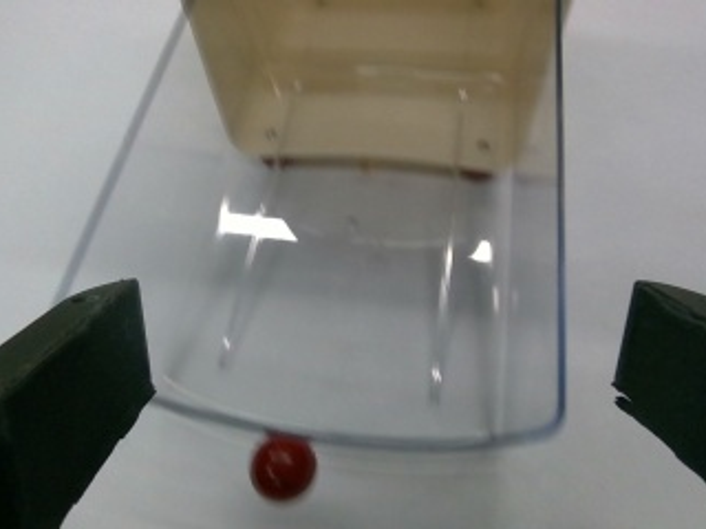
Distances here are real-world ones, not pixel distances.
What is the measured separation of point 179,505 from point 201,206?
0.133 metres

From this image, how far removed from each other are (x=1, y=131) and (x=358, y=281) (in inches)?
9.63

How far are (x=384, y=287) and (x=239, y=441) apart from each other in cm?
8.0

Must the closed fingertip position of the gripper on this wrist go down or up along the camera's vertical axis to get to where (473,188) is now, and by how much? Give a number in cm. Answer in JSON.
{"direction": "up", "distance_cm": 4.2}

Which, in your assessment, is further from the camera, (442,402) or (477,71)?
(477,71)

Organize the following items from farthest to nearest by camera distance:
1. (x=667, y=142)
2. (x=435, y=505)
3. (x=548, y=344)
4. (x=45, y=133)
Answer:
(x=45, y=133) > (x=667, y=142) > (x=548, y=344) > (x=435, y=505)

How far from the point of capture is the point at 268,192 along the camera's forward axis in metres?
0.233

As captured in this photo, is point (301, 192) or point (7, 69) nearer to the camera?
point (301, 192)

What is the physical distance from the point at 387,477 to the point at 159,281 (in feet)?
0.409

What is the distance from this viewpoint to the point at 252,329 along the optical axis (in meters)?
0.190

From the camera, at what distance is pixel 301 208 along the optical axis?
0.226 metres

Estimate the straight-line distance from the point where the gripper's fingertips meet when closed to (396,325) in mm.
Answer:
77

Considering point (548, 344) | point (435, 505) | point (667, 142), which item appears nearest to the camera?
point (435, 505)

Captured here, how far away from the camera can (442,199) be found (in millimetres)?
221

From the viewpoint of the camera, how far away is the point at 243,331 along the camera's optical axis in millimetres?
190

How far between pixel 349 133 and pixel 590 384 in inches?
6.30

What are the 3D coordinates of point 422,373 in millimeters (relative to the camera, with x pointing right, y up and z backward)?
(25, -40, -175)

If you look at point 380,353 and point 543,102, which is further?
point 543,102

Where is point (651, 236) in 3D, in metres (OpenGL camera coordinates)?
(0.123, 0.011, -0.200)

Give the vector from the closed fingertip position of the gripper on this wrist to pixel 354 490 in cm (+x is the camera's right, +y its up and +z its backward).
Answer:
(-0.6, -6.6, -4.1)

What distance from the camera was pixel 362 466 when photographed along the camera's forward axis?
15.8 centimetres

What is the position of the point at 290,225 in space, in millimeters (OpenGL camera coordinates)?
(-29, 18, -220)

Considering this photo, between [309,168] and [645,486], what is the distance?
18.5 cm

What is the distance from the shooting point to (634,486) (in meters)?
0.148

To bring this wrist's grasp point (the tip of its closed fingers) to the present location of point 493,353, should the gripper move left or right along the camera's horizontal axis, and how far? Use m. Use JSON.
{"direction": "right", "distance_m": 0.045}

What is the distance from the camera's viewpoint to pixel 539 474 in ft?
0.500

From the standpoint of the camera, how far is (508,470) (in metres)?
0.154
